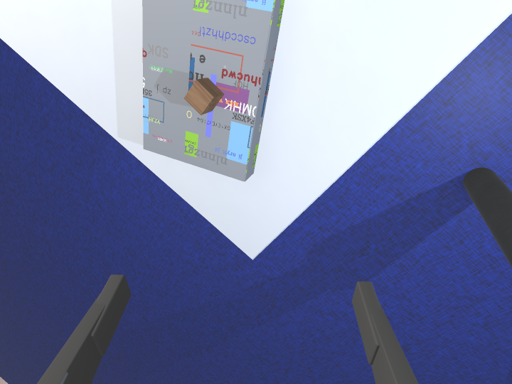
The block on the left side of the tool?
Yes.
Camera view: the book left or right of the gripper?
Left.
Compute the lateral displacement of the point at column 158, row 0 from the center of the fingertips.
11.4 centimeters left.
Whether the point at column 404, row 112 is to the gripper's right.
Yes.
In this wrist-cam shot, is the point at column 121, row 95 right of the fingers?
No.
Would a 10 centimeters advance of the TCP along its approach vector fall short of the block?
Yes.
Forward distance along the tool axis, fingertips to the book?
28.2 centimeters.
